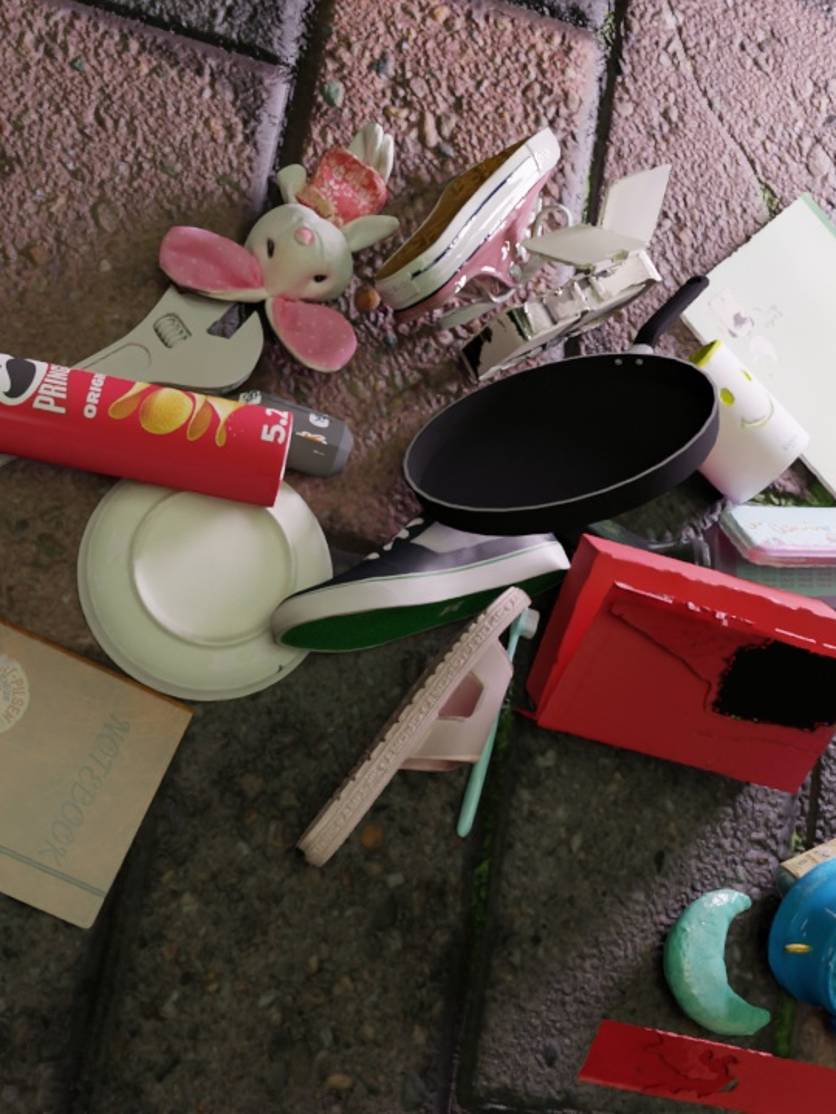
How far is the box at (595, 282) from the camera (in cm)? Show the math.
Opposite edges: (668, 165), (473, 381)
Physical span across the line of sight ≈ 21.3 cm
Span in pixels = √((668 − 473)² + (381 − 165)²) = 291 px
Focal length ≈ 1420 px
Distance = focal length × physical span / span in pixels = 1420 × 21.3 / 291 = 103.9 cm
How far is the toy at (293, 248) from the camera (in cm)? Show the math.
Opposite edges: (329, 149), (328, 372)
Physical span across the line of sight ≈ 16.5 cm
Span in pixels = √((329 − 328)² + (372 − 149)²) = 223 px
Distance = focal length × physical span / span in pixels = 1420 × 16.5 / 223 = 105.1 cm
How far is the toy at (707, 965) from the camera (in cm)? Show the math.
Opposite edges: (709, 891), (733, 1036)
Physical span across the line of sight ≈ 10.8 cm
Span in pixels = √((733 − 709)² + (1036 − 891)²) = 147 px
Distance = focal length × physical span / span in pixels = 1420 × 10.8 / 147 = 104.3 cm
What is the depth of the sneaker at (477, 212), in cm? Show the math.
Opposite edges: (555, 134), (402, 320)
Physical span across the line of sight ≈ 18.3 cm
Span in pixels = √((555 − 402)² + (320 − 134)²) = 241 px
Distance = focal length × physical span / span in pixels = 1420 × 18.3 / 241 = 107.8 cm
